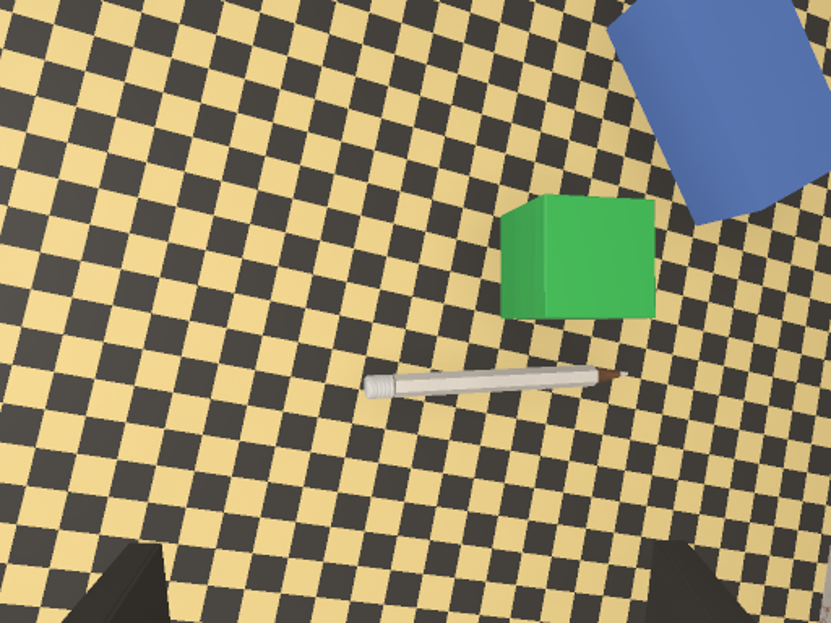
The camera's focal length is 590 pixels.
In this image, the depth of the pencil is roughly 25.1 centimetres.
In this image, the depth of pixel (734, 41) is roughly 24.6 centimetres.
In this image, the depth of the block at (727, 99) is roughly 24.4 centimetres.
In this image, the depth of the block at (578, 258) is roughly 22.1 centimetres.
In this image, the depth of pixel (236, 300) is roughly 23.8 centimetres.
In this image, the depth of pixel (177, 73) is roughly 23.5 centimetres.
To line the gripper up with the block at (578, 258), it should move 6.3 centimetres to the right and 4.8 centimetres up.
Laterally, the pencil lies away from the gripper tips by 3.3 centimetres to the right.
